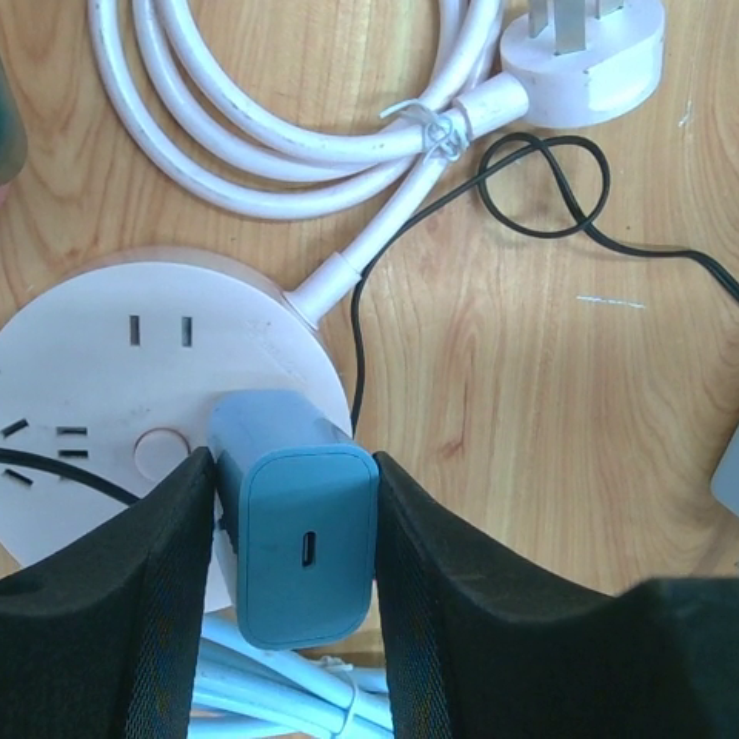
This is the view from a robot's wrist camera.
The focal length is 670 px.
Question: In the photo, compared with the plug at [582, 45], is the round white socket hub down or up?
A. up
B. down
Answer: B

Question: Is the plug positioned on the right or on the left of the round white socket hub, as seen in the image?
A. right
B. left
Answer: A

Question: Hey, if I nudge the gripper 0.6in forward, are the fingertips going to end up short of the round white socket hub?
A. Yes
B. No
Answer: A

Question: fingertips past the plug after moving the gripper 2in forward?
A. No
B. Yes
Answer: A

